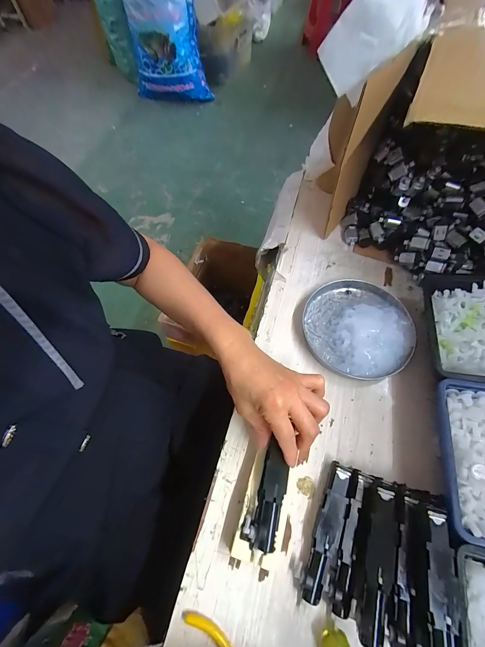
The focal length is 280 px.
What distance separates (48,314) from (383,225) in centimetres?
44.0

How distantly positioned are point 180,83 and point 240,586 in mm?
2664

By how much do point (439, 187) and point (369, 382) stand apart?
0.952 feet

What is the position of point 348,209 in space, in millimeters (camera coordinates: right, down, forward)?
(176, -189, 458)

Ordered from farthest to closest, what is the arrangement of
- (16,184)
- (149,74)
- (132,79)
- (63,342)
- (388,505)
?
1. (132,79)
2. (149,74)
3. (388,505)
4. (63,342)
5. (16,184)

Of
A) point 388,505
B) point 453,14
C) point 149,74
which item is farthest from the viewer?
point 149,74

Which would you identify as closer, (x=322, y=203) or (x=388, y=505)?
(x=388, y=505)

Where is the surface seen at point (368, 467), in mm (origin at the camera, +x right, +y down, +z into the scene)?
(142, 162, 309)

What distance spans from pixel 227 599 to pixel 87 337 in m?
0.28

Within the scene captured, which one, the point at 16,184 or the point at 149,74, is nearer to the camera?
the point at 16,184

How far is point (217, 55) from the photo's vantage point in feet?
6.40

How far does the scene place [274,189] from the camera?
144.4 centimetres

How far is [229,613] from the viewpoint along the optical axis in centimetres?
25.8

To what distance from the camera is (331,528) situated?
0.887 ft

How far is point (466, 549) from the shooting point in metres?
0.23

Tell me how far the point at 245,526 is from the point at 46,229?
309 mm

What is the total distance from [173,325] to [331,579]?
56.5 cm

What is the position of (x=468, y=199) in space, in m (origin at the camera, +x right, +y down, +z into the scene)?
(0.300, -0.165, 0.365)

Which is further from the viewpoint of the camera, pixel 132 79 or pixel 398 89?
pixel 132 79

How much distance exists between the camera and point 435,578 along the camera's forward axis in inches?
8.75

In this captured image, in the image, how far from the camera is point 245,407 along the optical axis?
0.27m

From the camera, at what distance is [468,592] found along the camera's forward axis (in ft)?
0.73

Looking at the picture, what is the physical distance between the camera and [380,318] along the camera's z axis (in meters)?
0.37
